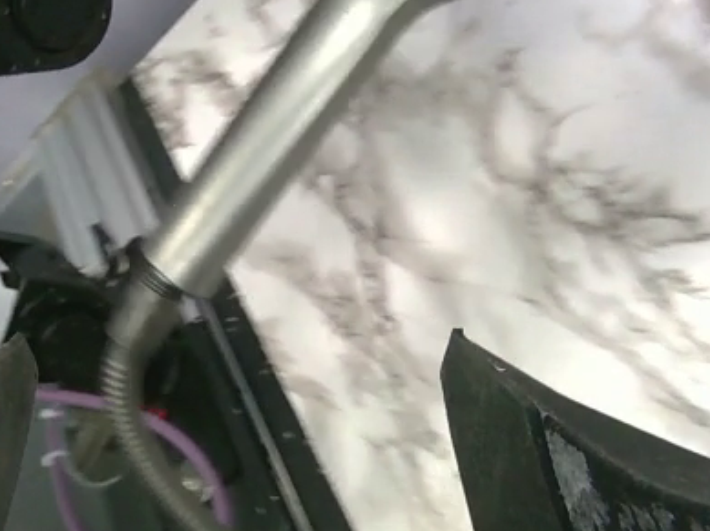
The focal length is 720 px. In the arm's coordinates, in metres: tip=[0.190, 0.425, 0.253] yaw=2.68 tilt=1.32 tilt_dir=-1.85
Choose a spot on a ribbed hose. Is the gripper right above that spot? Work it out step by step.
Ribbed hose: at (145, 318)
Where the gripper would land: (552, 466)
Error right in the picture ≈ -0.087 m
Error up in the picture ≈ 0.043 m
Picture right, in the arm's axes = (cos(yaw), sin(yaw)) = (cos(2.68), sin(2.68)) = (-0.895, 0.445)
Picture up, in the arm's axes = (-sin(yaw), cos(yaw)) = (-0.445, -0.895)
Move = error right * picture right + error up * picture up = -0.087 * (-0.895, 0.445) + 0.043 * (-0.445, -0.895) = (0.059, -0.077) m
Goal = tip + move = (0.190, 0.425) + (0.059, -0.077) = (0.249, 0.348) m
Distance to move = sqrt(0.059^2 + (-0.077)^2) = 0.097 m
Lined up (within 0.02 m)? 0.097 >= 0.02, so no
